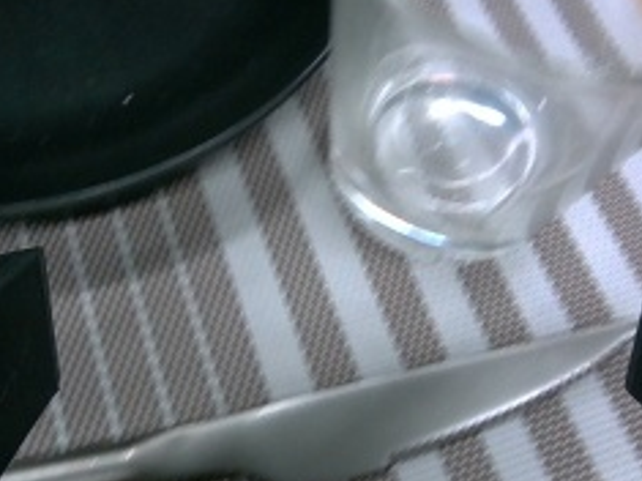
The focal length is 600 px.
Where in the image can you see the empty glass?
(512,77)

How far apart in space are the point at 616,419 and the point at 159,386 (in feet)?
0.37

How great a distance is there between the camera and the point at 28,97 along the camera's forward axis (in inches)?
6.39

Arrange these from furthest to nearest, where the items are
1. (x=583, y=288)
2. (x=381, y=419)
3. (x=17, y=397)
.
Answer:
(x=583, y=288) → (x=381, y=419) → (x=17, y=397)

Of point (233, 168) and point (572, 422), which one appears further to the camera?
point (233, 168)

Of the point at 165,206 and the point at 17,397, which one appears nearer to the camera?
the point at 17,397

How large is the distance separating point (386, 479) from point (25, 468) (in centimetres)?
8.3

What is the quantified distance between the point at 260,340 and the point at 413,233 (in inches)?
1.84

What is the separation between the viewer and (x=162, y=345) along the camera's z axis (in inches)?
5.82

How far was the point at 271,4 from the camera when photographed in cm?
17.3

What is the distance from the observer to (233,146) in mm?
170

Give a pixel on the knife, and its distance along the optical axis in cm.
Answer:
(323,424), 13.8 cm

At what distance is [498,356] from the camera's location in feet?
0.48

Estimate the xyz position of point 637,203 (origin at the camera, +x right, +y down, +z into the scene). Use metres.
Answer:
(0.088, -0.010, 0.171)

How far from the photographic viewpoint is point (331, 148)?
159 millimetres

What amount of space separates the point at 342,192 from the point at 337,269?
21mm

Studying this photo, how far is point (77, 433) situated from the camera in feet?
0.45

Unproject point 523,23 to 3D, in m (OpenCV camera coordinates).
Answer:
(0.063, -0.069, 0.192)

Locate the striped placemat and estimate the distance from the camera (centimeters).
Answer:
(228, 241), 15.9 centimeters

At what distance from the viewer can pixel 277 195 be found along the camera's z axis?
165 mm
